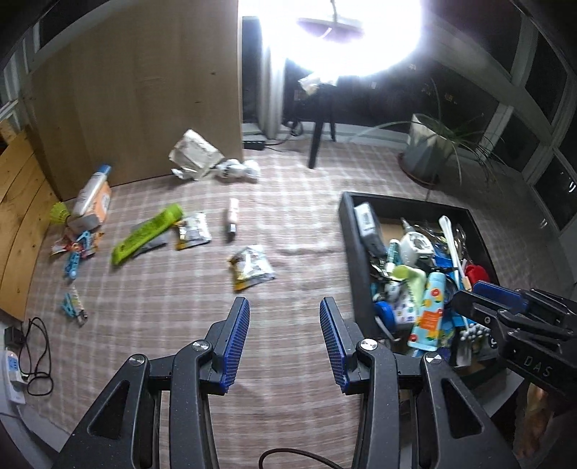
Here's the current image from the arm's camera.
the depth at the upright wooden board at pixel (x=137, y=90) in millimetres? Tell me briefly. Close to 280 mm.
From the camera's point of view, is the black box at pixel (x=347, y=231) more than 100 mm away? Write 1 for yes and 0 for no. 1
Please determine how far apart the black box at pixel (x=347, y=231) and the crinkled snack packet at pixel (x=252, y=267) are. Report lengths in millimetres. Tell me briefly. They're about 158 mm apart.
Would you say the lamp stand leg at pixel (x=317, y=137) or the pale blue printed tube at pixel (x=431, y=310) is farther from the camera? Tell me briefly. The lamp stand leg is the farther one.
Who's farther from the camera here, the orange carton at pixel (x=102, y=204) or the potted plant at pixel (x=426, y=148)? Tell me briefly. The potted plant lies farther out.
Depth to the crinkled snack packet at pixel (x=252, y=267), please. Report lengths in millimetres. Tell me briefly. About 322 mm.
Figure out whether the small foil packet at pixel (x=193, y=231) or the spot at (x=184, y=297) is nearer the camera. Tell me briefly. It's the spot at (x=184, y=297).
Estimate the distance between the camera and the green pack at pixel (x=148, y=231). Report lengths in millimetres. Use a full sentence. The camera is 332 mm from the green pack at pixel (x=148, y=231).
